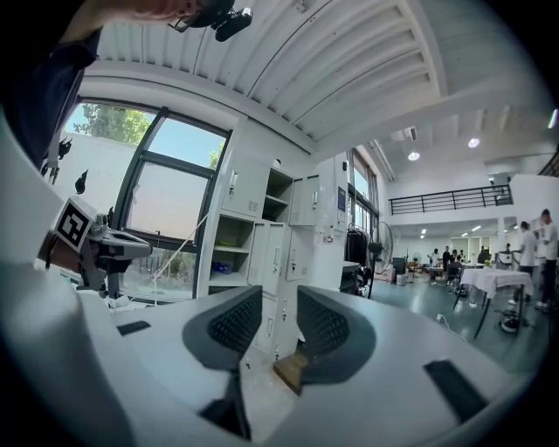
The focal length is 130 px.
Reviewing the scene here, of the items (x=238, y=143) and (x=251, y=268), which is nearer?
(x=251, y=268)

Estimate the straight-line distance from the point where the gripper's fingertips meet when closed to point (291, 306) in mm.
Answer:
1155

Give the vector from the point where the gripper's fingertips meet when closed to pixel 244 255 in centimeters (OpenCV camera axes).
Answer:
(-26.3, 20.5, 89.0)

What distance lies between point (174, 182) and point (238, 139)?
855 millimetres

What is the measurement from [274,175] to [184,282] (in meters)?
1.471

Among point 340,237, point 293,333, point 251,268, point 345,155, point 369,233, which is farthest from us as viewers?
point 369,233

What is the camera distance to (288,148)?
1.733 meters

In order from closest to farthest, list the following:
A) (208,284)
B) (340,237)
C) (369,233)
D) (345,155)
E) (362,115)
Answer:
(208,284) → (362,115) → (340,237) → (345,155) → (369,233)

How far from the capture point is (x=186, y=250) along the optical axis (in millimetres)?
1180

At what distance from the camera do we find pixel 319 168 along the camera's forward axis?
209.2cm

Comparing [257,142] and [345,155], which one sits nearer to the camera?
[257,142]

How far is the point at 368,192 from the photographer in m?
4.274

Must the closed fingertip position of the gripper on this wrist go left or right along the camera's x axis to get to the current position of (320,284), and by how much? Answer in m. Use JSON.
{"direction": "right", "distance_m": 0.416}

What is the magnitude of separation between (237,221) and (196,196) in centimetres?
58.4

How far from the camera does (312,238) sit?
1.216 metres

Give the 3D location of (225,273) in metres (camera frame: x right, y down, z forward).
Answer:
(-0.397, 0.387, 0.918)

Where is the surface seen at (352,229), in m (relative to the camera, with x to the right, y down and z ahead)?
(1.486, 0.137, 2.451)

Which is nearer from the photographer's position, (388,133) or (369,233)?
(388,133)

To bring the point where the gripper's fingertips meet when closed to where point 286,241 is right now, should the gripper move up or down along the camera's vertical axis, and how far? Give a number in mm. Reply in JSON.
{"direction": "down", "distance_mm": 99}

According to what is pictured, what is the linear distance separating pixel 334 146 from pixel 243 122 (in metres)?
1.243

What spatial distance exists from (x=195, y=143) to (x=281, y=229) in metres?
1.531

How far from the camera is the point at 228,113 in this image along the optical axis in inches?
48.16

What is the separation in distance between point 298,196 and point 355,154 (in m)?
4.493

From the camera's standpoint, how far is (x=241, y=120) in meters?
1.313

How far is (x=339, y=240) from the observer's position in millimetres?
2286

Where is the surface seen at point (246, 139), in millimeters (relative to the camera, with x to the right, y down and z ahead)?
(-374, -979, 1378)

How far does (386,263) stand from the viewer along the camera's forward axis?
376.1 centimetres
